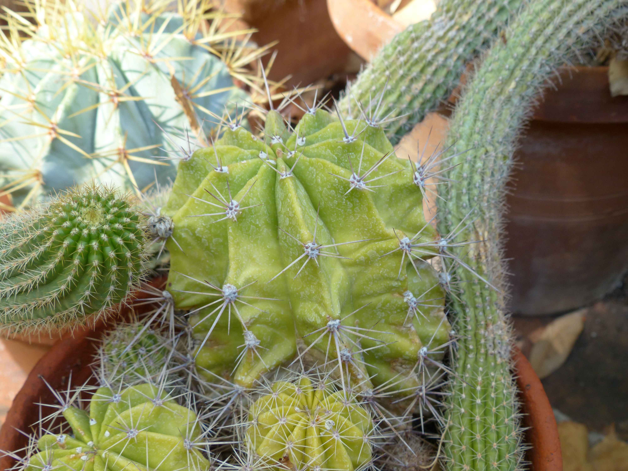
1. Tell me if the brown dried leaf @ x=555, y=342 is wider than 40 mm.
No.
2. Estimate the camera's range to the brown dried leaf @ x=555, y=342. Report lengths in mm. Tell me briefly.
The depth is 396 mm.
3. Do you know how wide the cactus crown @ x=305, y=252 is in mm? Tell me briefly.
113 mm or so.
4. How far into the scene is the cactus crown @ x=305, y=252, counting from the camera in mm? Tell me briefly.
218 mm.
